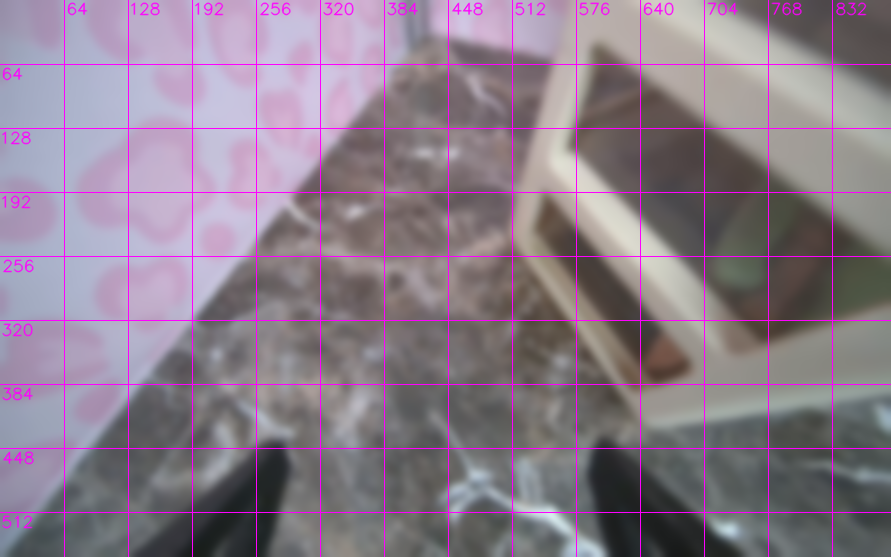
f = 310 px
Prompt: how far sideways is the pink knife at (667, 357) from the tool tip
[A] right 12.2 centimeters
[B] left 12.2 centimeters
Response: A

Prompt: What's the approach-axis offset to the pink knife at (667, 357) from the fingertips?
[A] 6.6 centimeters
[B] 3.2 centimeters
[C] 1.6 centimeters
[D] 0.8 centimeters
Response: A

